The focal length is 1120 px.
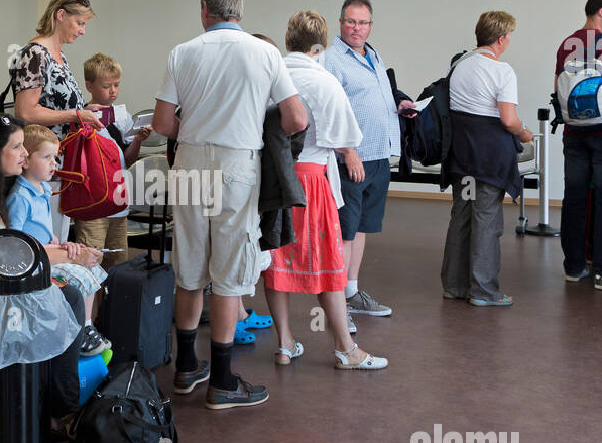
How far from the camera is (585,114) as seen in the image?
7138mm

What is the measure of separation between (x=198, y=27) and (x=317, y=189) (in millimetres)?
8331

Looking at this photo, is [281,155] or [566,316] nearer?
[281,155]

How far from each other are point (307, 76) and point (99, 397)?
193 centimetres

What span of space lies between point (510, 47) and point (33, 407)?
9.07 m

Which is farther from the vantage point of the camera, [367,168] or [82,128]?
[367,168]

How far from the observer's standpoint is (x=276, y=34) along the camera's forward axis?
1278 centimetres

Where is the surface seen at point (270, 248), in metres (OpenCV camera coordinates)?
(-0.13, 0.11, 4.61)

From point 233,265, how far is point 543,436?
1.37 metres

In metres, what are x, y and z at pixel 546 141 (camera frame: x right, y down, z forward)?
(2.09, -0.68, 9.95)

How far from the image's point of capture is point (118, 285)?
4.74 m

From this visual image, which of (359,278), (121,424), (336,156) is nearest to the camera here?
(121,424)

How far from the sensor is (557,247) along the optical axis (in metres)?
8.99

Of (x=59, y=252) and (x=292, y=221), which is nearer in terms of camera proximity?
(x=59, y=252)

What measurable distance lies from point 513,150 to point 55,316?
369 centimetres

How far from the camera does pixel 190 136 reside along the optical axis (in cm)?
451

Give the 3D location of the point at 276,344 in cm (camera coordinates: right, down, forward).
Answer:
(-13, 64, 583)

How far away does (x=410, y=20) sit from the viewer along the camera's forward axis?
40.3ft

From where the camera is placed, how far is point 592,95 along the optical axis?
7.08 metres

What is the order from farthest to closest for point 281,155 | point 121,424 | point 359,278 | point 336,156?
point 359,278 > point 336,156 > point 281,155 > point 121,424

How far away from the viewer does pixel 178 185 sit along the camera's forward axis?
451 centimetres

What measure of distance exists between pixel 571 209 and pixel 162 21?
274 inches

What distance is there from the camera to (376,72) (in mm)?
6182
